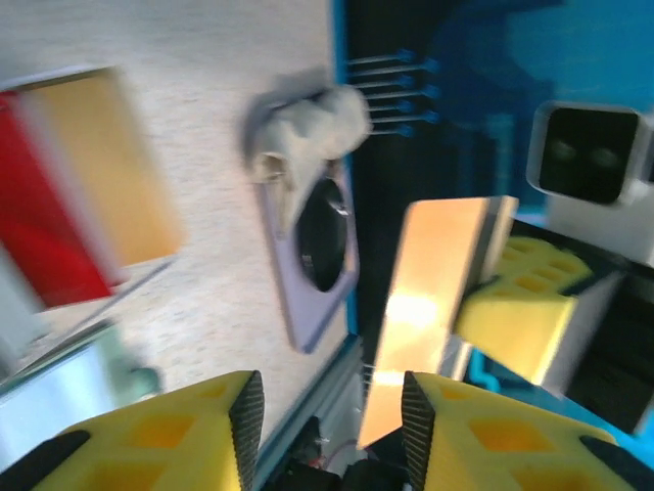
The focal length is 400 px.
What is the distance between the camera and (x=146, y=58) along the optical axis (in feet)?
0.90

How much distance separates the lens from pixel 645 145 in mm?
153

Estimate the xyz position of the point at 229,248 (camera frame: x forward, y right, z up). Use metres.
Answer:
(0.369, -0.090, -0.003)

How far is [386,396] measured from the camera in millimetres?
132

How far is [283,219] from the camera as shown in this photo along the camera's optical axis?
41.1cm

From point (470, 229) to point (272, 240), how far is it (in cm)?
32.6

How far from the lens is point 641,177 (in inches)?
6.22

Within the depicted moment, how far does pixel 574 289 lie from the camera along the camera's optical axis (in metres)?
0.14

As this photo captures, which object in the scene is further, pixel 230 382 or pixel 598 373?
pixel 598 373

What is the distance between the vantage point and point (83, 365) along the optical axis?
23.6 cm

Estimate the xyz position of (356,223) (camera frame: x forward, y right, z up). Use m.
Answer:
(0.698, 0.051, 0.037)

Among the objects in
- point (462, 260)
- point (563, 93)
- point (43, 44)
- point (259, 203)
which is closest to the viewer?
point (462, 260)

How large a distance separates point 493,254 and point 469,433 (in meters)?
0.09

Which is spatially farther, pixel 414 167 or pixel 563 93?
pixel 414 167

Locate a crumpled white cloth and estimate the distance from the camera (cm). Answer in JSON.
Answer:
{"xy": [308, 128], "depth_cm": 41.1}

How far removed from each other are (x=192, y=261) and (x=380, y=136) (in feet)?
1.38

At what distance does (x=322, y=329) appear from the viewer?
1.817 feet

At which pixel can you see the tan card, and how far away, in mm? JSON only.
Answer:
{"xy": [434, 297], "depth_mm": 128}

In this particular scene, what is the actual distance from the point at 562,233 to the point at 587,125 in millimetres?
50
